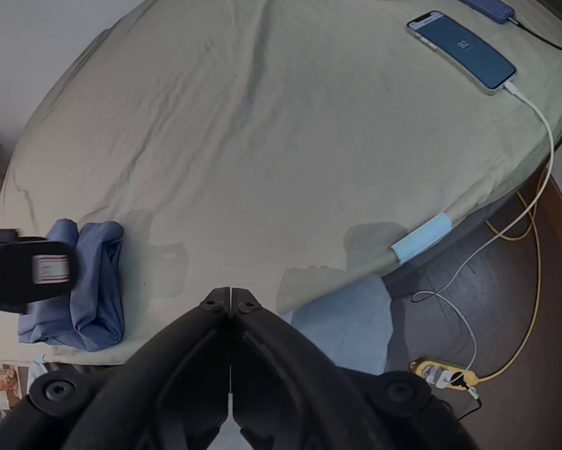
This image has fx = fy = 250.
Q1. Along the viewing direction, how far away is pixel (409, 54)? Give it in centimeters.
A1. About 22.1 centimeters.

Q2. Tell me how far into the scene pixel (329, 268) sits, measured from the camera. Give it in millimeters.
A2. About 195 millimeters.

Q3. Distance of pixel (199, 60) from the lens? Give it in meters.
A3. About 0.342 meters.

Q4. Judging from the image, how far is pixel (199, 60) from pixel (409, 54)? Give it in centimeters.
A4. About 33.2 centimeters.

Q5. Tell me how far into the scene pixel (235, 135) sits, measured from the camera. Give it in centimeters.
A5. About 26.3 centimeters.

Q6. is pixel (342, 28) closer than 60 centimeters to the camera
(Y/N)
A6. Y.

